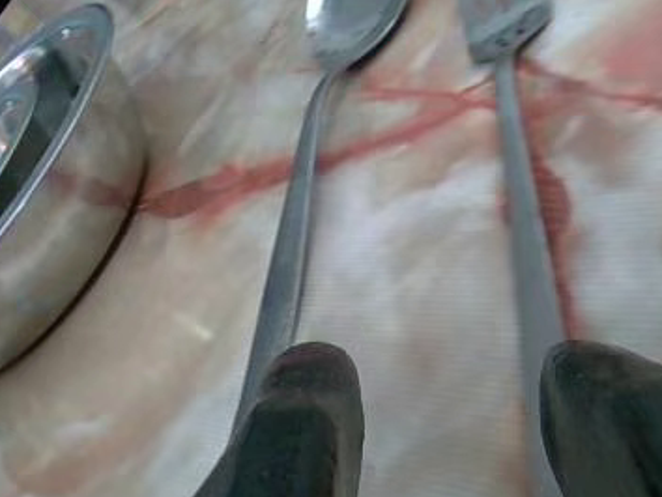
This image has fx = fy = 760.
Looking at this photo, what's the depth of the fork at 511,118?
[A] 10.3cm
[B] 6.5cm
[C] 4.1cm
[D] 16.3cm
D
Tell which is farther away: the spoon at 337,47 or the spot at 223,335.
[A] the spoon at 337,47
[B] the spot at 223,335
A
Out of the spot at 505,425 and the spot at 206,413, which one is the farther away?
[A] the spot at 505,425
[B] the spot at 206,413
B
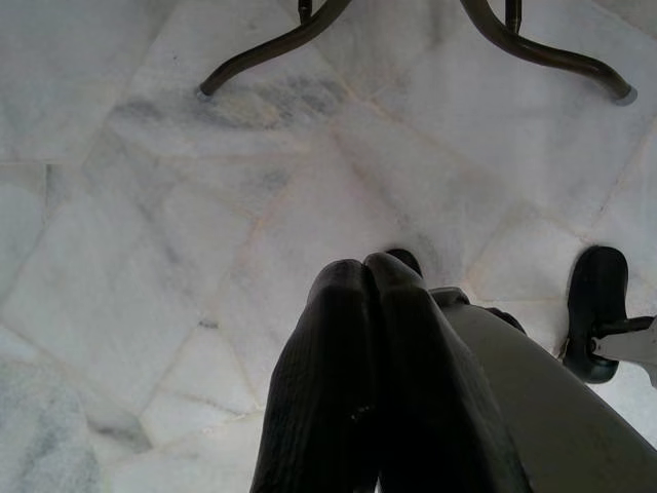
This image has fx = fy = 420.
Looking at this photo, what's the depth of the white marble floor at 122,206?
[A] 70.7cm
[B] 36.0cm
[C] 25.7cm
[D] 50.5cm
A
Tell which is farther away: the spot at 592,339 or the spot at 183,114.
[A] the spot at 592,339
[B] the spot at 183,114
B
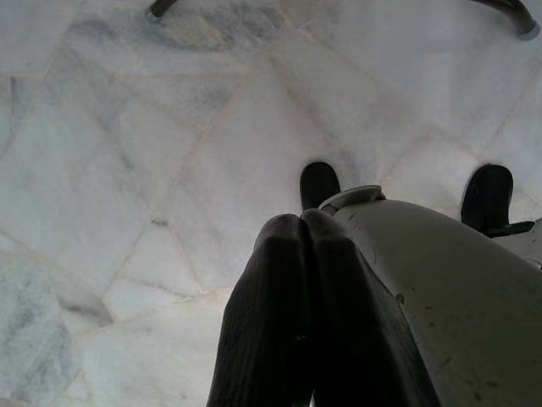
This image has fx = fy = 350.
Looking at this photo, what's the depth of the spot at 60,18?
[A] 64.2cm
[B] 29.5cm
A
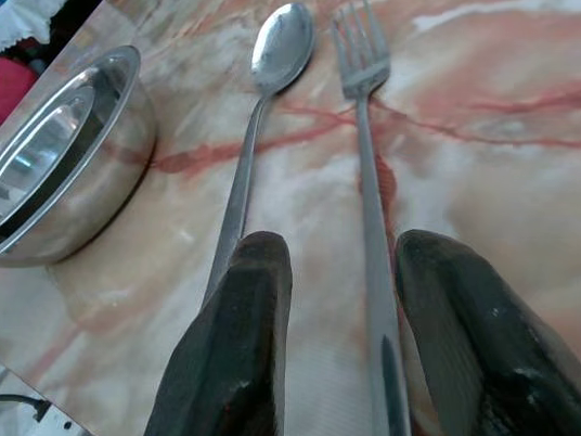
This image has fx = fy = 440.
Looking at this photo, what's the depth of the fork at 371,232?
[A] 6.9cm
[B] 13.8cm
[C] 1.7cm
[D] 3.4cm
B
